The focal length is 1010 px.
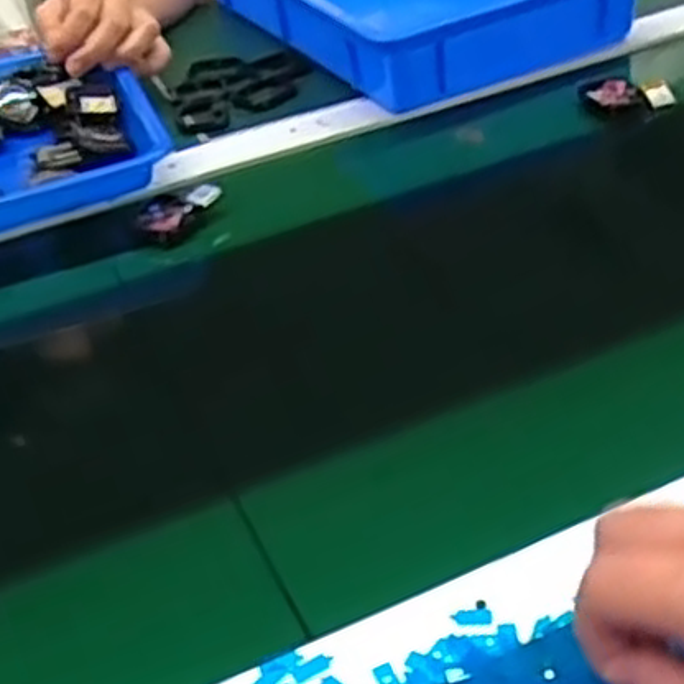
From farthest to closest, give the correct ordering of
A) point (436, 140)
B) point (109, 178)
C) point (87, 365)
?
point (87, 365) → point (436, 140) → point (109, 178)

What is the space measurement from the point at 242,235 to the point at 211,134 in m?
0.111

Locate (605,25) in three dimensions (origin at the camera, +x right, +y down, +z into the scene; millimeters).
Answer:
(199, -237, 771)

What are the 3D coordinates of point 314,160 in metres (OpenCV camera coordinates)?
(-0.018, -0.123, 0.705)

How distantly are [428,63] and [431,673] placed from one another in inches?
18.50

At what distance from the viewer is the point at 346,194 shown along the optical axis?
71.2 cm

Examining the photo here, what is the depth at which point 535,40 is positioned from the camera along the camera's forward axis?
0.766m

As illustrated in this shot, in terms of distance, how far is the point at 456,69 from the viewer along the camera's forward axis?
736mm

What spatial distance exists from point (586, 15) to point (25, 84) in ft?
1.342

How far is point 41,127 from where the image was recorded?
2.396 ft

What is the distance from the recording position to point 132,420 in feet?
3.669

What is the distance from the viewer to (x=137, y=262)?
0.650 m

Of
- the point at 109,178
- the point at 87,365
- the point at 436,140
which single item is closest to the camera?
the point at 109,178

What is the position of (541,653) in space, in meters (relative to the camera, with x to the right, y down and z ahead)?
(0.076, 0.118, 0.374)

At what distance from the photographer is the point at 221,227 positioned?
663 millimetres

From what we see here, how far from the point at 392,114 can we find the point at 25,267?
275 millimetres

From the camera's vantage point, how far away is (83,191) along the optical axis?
0.661 m

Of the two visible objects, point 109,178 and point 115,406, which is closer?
point 109,178

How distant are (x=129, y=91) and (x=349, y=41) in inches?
6.25

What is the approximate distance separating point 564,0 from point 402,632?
1.770 ft

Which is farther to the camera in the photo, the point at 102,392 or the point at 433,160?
the point at 102,392

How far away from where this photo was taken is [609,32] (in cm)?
77.4

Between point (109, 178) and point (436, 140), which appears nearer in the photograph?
point (109, 178)
